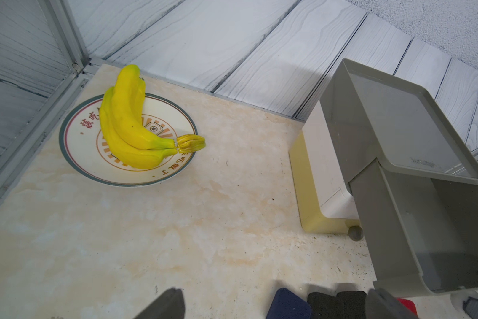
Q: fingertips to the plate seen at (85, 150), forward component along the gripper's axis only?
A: 23.6 cm
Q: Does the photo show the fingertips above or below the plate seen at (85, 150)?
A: below
